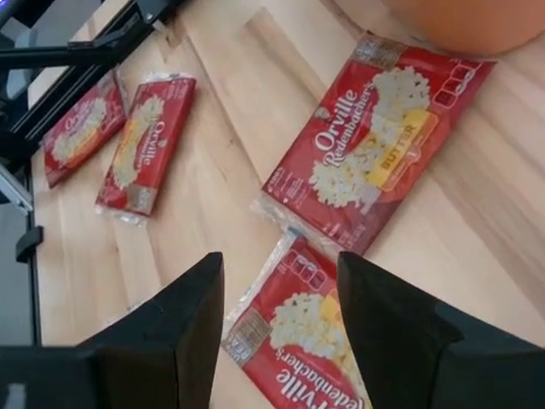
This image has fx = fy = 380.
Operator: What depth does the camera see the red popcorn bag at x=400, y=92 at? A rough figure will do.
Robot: approximately 11 in
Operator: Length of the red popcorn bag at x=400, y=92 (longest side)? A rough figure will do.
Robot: approximately 6 in
